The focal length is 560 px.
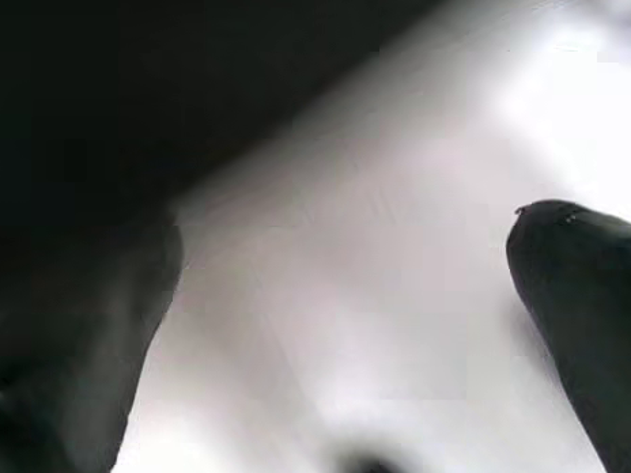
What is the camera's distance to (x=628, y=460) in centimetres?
7.2

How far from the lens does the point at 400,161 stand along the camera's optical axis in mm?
789

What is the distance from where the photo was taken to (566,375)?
88 mm

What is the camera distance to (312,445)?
631mm

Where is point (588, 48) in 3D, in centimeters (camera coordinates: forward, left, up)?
(84.1, -41.9, 29.0)

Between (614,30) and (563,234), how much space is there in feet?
3.049

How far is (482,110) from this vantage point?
80.9 cm

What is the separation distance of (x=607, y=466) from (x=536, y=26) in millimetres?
907

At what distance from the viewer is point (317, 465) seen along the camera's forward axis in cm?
62.0

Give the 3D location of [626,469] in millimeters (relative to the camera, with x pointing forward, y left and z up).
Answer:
(73, -39, -29)

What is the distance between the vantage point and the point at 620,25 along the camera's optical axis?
2.790ft

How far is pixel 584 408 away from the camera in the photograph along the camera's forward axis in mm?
83

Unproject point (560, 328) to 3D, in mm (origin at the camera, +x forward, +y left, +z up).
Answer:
(86, -37, -14)

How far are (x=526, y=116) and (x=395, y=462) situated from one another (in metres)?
0.513

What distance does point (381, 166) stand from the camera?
0.786 m

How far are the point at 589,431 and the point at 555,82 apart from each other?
2.784 ft
